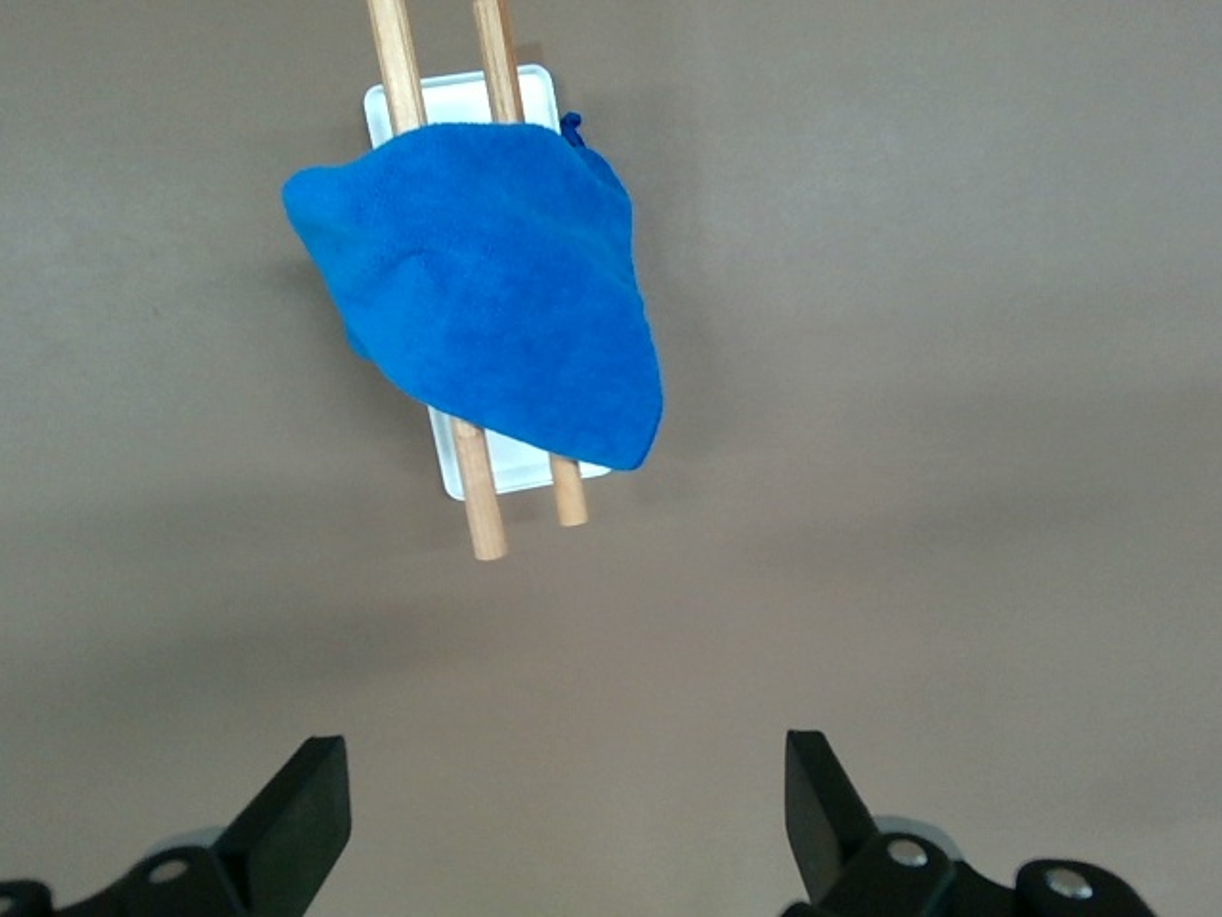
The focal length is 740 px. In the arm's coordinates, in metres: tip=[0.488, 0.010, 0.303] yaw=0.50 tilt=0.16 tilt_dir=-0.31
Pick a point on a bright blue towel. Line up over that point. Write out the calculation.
Bright blue towel: at (468, 247)
Going straight down, the gripper lands at: (546, 470)
Error right in the picture: about -0.028 m
Error up in the picture: about 0.121 m
Picture right, in the arm's axes = (cos(yaw), sin(yaw)) = (cos(0.50), sin(0.50)) = (0.878, 0.479)
Picture up, in the arm's axes = (-sin(yaw), cos(yaw)) = (-0.479, 0.878)
Move = error right * picture right + error up * picture up = -0.028 * (0.878, 0.479) + 0.121 * (-0.479, 0.878) = (-0.083, 0.093) m
New position = tip + move = (0.488, 0.010) + (-0.083, 0.093) = (0.405, 0.103) m
Length of the move = sqrt((-0.083)^2 + 0.093^2) = 0.125 m
Lined up before the move (within 0.02 m)? 0.125 >= 0.02, so no
